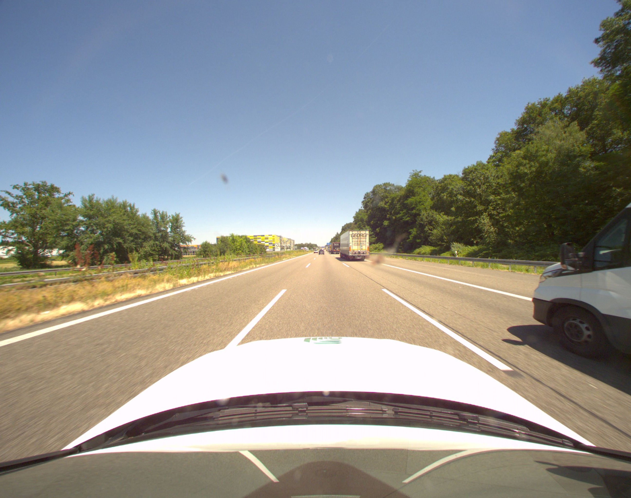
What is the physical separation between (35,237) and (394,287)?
82062 mm

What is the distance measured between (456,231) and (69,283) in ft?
201

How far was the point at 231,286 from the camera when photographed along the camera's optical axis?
9860 millimetres

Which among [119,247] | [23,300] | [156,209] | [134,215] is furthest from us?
[156,209]

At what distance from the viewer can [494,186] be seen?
3981cm

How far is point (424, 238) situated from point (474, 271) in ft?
159

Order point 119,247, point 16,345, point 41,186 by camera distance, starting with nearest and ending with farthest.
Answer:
1. point 16,345
2. point 119,247
3. point 41,186

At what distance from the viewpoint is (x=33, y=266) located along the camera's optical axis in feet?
204

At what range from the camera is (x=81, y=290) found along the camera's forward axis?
7.13 m

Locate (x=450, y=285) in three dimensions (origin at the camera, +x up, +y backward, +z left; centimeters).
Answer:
(-151, -961, -532)

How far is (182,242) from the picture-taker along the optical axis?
52314 millimetres

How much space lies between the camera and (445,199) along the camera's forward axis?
62.7 metres

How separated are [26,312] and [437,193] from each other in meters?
72.4

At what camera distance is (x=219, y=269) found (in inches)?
629

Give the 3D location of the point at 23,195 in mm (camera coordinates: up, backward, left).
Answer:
(13149, -60692, 76273)

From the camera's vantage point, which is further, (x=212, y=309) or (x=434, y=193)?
(x=434, y=193)

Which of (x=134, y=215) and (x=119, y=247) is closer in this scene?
(x=119, y=247)

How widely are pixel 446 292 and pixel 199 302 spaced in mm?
7853

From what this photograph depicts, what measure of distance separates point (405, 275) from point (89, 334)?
12521 millimetres

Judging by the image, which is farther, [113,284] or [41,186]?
[41,186]

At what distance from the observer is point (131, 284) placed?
8.73 metres

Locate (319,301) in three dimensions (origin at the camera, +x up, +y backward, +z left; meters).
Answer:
(-1.54, -6.83, 0.01)

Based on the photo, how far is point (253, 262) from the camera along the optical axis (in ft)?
81.2
